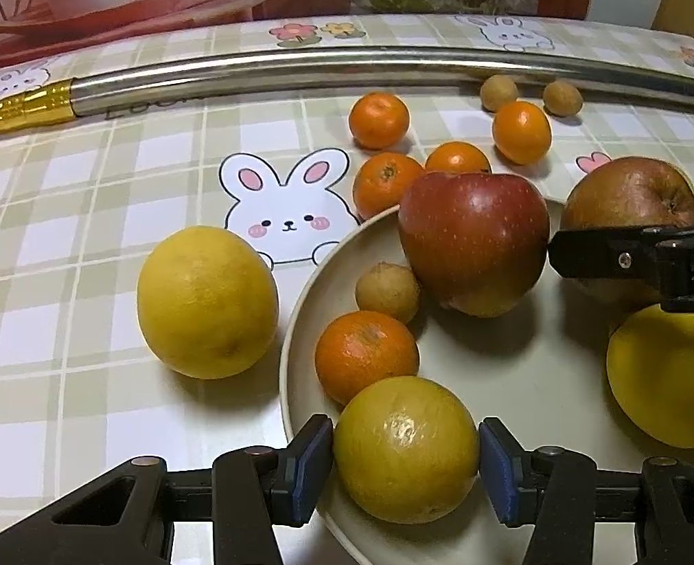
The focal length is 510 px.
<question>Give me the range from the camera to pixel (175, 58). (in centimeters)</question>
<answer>Approx. 36.9 centimeters.</answer>
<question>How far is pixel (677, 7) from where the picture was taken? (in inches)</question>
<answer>Approx. 19.9 inches.</answer>
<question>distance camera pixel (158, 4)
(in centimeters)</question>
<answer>Approx. 53.1 centimeters.</answer>
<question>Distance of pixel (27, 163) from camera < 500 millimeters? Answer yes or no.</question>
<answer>Yes.</answer>
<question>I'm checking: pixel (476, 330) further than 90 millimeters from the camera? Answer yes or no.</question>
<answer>Yes.</answer>
